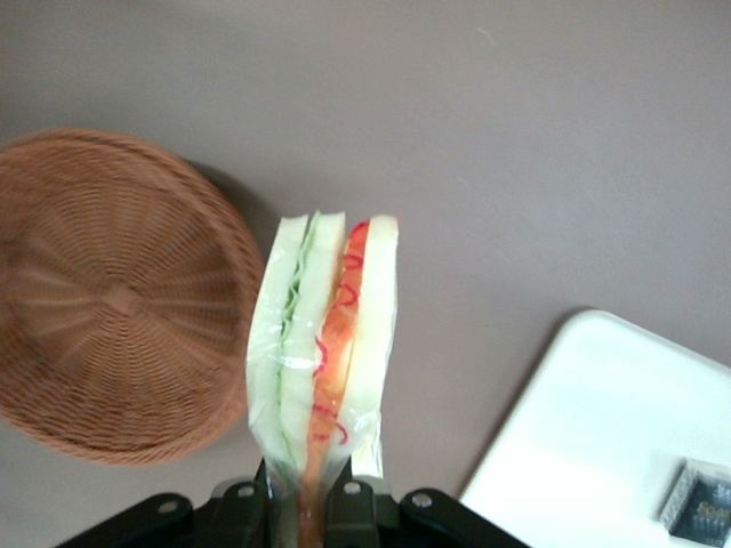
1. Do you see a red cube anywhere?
no
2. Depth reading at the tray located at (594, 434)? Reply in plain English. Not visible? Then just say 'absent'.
Looks like 433 mm.
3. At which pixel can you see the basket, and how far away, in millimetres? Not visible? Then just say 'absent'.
(115, 297), 405 mm
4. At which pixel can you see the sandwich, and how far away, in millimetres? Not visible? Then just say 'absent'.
(326, 344), 139 mm
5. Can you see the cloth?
no
